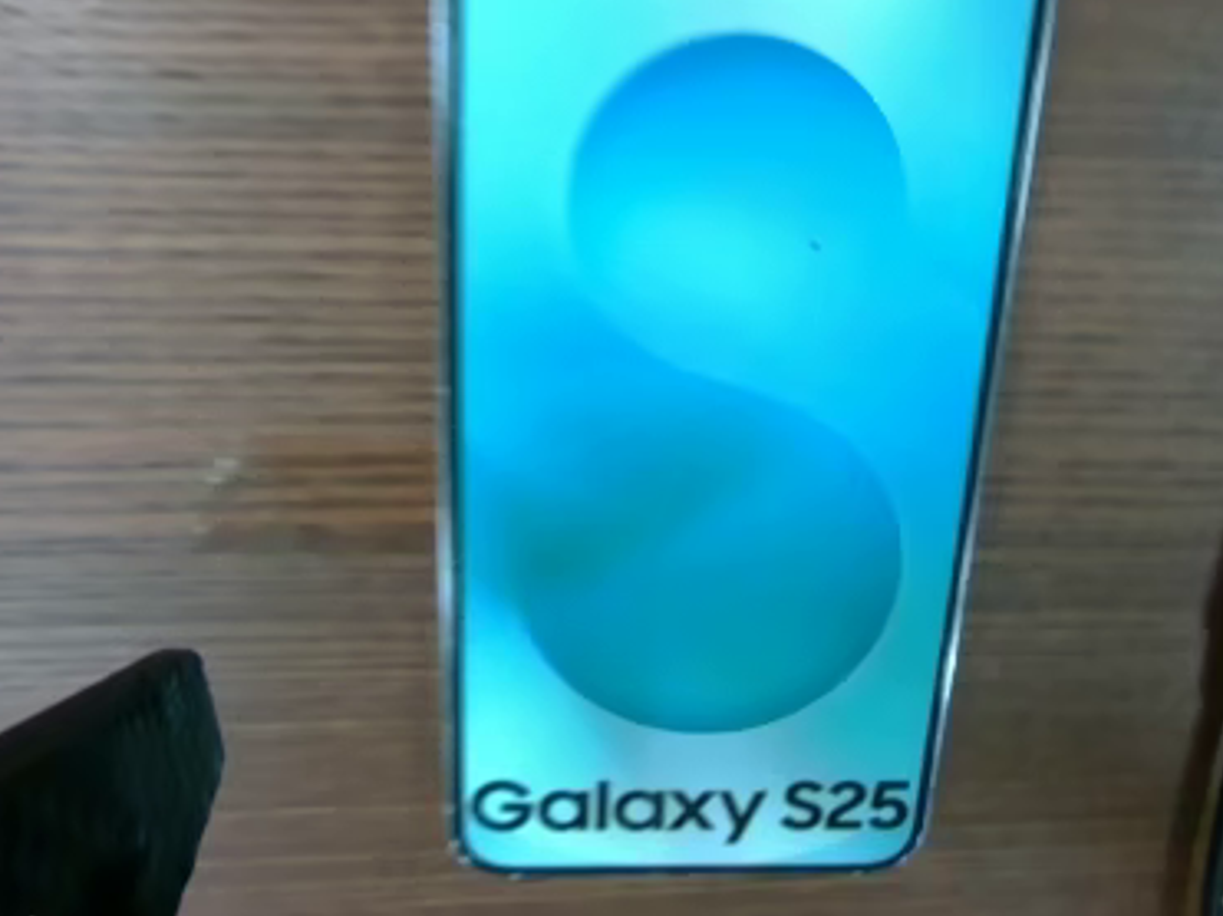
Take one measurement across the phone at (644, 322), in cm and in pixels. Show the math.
True size ~ 6.9 cm
Edge pixels: (449, 322), (1000, 322)
Apparent size = 1000 - 449 = 551 px
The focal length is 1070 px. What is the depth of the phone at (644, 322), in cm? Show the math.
Distance from the camera = focal length * true size / apparent size = 1070 * 6.9 / 551 = 13.4 cm
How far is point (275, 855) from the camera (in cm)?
15.8
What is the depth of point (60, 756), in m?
0.073
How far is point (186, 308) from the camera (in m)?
0.134
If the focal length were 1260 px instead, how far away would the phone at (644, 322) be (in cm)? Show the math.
Distance from the camera = focal length * true size / apparent size = 1260 * 6.9 / 551 = 15.8 cm
